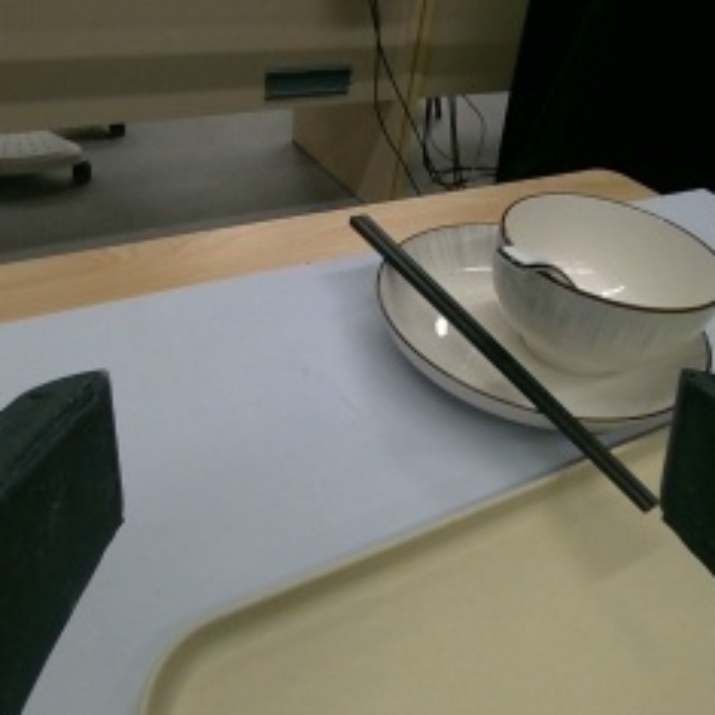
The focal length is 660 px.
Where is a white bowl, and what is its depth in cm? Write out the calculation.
Location: (606, 311)
Edge pixels: (495, 261), (714, 316)
Span in the image = sqrt((714 - 495)**2 + (316 - 261)**2) = 226 px
Real span ~ 10.2 cm
Distance from the camera = focal length * real span / span in the image = 660 * 10.2 / 226 = 29.8 cm
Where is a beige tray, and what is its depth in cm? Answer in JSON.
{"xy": [533, 616], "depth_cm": 24.8}
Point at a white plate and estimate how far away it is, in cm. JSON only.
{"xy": [616, 400], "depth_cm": 34.0}
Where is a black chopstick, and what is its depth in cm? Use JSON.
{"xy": [390, 251], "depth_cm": 37.5}
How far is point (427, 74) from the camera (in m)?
1.59
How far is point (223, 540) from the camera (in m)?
0.26
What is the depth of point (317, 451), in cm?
30.5
